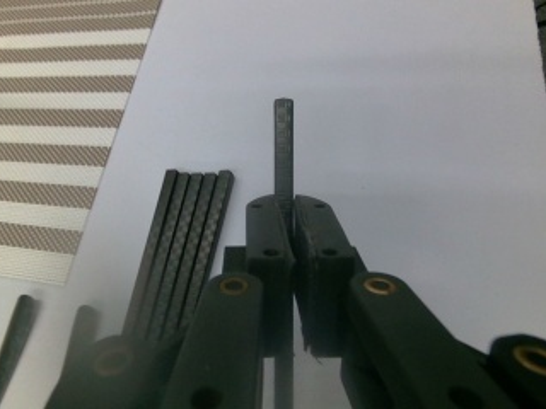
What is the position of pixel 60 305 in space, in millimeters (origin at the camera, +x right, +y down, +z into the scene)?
(-94, 45, 158)

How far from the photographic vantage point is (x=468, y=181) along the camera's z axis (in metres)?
0.149

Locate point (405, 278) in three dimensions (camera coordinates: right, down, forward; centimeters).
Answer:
(4.9, 2.7, 13.9)

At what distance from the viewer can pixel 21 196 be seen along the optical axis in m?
0.183

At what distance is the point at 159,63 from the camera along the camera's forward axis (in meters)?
0.200

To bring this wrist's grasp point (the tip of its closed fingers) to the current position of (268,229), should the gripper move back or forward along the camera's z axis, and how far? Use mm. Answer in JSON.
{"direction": "back", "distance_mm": 22}

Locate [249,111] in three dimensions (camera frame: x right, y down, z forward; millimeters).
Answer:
(-11, -45, 178)

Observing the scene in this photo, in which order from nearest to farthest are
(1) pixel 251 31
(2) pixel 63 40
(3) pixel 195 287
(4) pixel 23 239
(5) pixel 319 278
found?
1. (5) pixel 319 278
2. (3) pixel 195 287
3. (4) pixel 23 239
4. (1) pixel 251 31
5. (2) pixel 63 40

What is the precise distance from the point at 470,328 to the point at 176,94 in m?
0.166

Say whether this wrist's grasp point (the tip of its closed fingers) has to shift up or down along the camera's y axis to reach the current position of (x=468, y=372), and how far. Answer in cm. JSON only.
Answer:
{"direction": "down", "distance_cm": 1.7}

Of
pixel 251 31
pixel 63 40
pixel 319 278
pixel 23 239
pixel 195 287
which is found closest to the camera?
pixel 319 278

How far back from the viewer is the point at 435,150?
0.156 meters

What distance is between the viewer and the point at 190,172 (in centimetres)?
17.2

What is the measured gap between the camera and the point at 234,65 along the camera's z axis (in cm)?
19.1

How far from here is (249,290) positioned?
0.229 ft

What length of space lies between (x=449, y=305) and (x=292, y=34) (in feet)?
0.479

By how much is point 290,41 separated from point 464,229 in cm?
12.2

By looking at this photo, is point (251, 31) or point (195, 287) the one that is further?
point (251, 31)

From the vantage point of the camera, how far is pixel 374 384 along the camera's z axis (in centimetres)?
6.4

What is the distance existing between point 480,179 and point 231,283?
0.119 meters

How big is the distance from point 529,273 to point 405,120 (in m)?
0.075

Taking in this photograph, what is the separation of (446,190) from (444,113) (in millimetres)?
36

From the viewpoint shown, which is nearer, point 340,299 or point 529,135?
point 340,299

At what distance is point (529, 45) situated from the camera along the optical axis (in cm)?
16.6

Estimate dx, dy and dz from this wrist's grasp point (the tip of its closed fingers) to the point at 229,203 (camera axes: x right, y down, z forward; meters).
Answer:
(-0.022, -0.006, 0.050)

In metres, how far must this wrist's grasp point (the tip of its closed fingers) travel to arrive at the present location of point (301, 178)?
0.053
